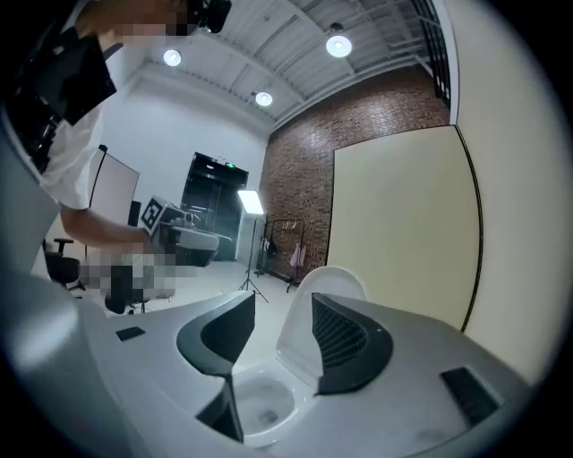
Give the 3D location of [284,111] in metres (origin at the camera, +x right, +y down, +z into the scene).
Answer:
(0.079, -4.501, 4.353)

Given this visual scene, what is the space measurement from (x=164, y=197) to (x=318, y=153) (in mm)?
4246

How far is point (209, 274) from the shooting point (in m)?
2.784

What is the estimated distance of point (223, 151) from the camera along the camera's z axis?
4.013 metres

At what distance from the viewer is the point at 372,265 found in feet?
2.178

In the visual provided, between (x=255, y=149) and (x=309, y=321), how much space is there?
5587 mm

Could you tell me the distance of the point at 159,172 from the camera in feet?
9.288

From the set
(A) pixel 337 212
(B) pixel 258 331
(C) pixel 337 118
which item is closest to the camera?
(A) pixel 337 212

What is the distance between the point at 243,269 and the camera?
3.710 m

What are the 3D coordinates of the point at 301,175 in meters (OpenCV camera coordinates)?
(0.493, -1.324, 3.380)

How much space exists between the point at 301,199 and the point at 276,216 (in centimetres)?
97.8

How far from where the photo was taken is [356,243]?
75.5 cm

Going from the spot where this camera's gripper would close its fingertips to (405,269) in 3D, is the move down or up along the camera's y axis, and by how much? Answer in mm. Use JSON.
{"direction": "down", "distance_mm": 166}

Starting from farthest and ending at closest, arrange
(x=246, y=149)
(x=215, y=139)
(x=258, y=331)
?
(x=246, y=149)
(x=215, y=139)
(x=258, y=331)

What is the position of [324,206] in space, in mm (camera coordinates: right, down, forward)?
(879, -428, 2737)

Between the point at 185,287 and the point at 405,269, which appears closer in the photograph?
the point at 405,269

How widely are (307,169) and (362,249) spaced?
297.5 cm

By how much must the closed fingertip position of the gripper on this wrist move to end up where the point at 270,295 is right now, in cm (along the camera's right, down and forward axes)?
(-19.8, 118.8, 217.5)

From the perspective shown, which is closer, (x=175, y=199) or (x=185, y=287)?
(x=185, y=287)

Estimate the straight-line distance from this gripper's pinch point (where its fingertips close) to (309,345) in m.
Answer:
0.672

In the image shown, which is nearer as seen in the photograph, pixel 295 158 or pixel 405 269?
pixel 405 269

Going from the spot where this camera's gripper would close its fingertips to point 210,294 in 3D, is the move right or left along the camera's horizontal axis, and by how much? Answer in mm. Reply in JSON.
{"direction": "left", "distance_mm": 1111}

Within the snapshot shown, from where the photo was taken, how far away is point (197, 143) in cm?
342.7

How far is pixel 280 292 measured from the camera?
250.2cm

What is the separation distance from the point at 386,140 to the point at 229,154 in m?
4.707

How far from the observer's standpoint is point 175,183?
10.369 ft

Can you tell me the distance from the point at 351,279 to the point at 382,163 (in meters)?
0.717
